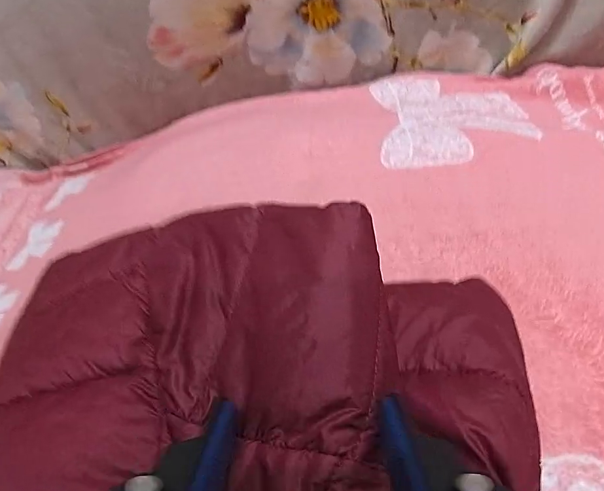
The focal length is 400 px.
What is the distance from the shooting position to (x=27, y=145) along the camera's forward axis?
661 mm

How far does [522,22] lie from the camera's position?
525 millimetres

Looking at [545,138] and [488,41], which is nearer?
[545,138]

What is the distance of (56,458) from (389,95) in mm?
606

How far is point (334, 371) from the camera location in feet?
0.381

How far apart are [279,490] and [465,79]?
65.9cm

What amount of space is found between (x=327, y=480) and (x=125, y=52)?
65.7 centimetres

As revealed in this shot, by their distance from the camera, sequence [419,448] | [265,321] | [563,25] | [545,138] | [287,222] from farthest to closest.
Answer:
[563,25], [545,138], [287,222], [265,321], [419,448]

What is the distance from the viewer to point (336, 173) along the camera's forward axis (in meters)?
0.441

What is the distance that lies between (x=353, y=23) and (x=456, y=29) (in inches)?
6.50

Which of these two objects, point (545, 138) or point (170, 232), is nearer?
point (170, 232)

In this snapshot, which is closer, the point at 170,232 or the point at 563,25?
the point at 170,232

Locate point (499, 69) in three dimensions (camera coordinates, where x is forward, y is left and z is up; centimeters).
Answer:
(58.1, -32.5, 30.9)

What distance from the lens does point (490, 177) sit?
373 millimetres

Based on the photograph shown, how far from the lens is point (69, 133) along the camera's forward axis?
662mm

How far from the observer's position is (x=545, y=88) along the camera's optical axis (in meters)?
0.525

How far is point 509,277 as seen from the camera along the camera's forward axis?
0.868 ft

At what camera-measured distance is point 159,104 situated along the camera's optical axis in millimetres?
640

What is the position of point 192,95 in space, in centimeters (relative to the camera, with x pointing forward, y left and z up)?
(63.6, 18.2, 25.7)

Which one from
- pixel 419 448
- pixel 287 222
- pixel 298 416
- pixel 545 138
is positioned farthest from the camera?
pixel 545 138

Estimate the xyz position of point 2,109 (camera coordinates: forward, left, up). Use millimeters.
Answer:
(589, 563, 286)

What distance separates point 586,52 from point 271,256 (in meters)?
0.693

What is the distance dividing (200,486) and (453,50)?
69.3 cm
